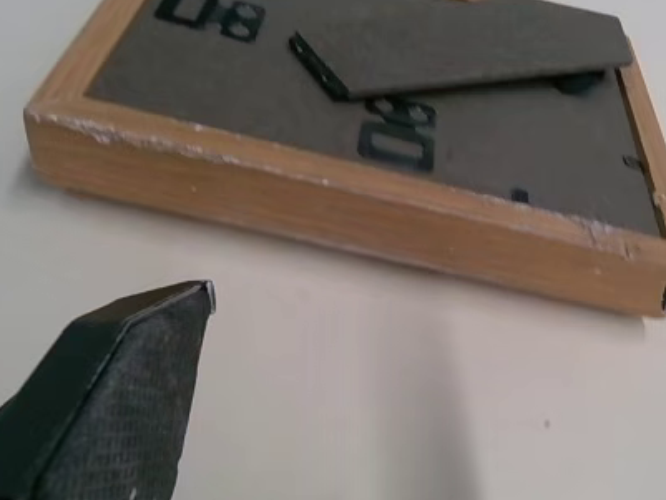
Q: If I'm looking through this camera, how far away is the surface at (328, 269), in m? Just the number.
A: 0.161
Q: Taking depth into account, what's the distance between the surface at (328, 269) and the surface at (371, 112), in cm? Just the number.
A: 4.3
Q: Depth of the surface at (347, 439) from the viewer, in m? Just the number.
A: 0.132
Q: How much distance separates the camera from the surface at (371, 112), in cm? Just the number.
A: 17.1
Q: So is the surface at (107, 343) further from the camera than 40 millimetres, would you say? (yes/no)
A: yes
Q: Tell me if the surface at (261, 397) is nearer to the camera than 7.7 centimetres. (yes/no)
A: no
